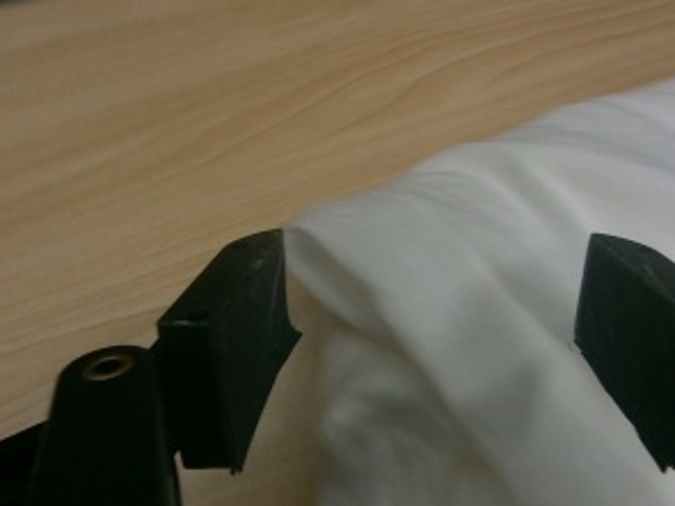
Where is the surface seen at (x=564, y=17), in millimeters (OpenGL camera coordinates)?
(128, 134, -268)

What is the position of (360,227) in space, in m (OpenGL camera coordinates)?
(0.009, 0.010, -0.195)

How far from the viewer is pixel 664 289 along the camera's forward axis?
0.07m

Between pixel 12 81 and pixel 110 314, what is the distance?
0.443ft

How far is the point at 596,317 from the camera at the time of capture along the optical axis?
9.2 centimetres

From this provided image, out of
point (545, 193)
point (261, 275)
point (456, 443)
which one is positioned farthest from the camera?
point (545, 193)

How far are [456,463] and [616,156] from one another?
155mm

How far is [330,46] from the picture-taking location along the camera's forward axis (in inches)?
10.00

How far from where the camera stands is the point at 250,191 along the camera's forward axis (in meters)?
0.21

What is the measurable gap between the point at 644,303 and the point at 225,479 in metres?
0.13

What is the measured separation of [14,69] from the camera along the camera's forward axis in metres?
0.24

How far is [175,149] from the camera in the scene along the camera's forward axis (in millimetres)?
220

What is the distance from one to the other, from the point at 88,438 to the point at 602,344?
8.4cm

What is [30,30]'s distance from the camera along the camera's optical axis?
0.851ft

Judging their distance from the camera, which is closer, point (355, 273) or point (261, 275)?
point (261, 275)

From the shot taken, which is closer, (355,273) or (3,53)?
(355,273)

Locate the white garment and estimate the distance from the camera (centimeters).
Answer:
(499, 321), 17.7 centimeters

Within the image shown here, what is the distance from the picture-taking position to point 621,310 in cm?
8.4
